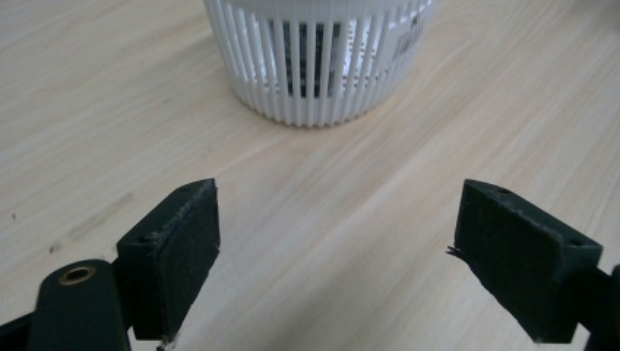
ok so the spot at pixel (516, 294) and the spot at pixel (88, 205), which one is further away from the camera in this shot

spot at pixel (88, 205)

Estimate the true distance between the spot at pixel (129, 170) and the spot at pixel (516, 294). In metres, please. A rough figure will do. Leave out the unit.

0.21

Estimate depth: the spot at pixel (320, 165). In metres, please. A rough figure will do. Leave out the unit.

0.21

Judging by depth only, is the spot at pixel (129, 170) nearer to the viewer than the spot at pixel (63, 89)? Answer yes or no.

Yes.

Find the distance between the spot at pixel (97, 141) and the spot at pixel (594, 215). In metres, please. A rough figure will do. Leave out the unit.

0.32

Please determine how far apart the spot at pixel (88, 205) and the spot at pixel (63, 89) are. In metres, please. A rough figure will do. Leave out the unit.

0.11

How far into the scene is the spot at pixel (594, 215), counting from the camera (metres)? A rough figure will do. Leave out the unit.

0.19

